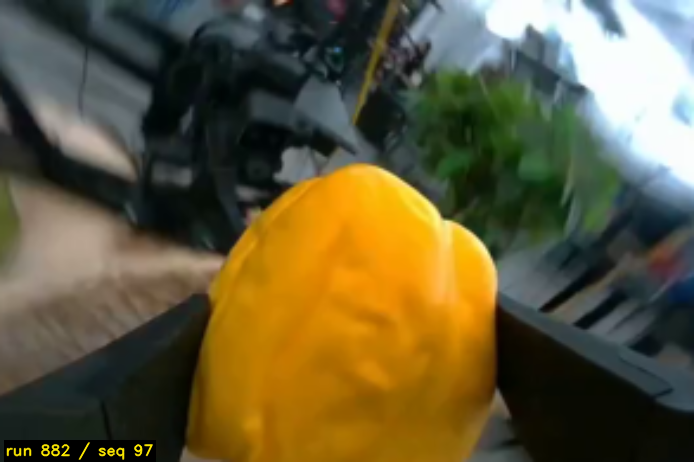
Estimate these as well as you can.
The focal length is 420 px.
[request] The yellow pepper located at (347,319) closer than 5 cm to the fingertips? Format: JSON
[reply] {"value": true}
